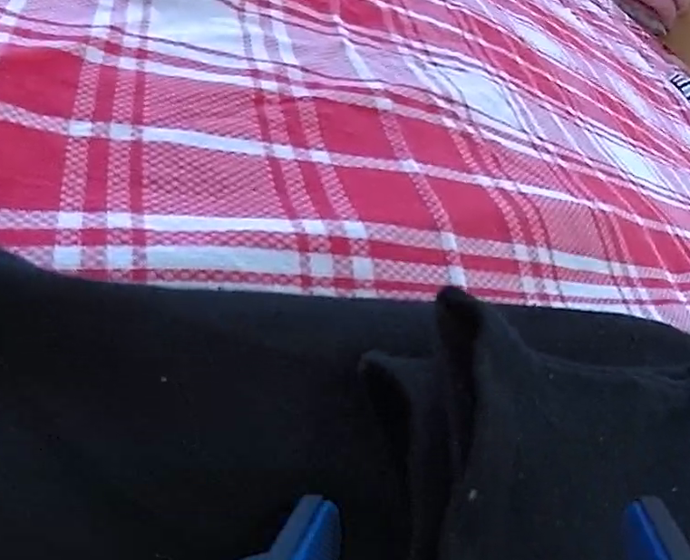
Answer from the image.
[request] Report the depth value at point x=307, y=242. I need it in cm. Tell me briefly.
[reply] The camera sees point x=307, y=242 at a depth of 16.9cm.
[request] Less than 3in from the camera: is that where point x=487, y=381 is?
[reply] no
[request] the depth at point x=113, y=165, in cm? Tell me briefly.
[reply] From where the picture was taken, point x=113, y=165 is about 15.6cm away.
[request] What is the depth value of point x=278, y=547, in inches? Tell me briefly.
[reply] From where the picture was taken, point x=278, y=547 is about 3.6in away.
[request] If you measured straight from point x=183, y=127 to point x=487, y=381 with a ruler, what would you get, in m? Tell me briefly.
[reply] Measured point to point, point x=183, y=127 and point x=487, y=381 are 0.128m apart.
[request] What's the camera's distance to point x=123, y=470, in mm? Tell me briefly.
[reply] Point x=123, y=470 lies at roughly 99mm from the camera.
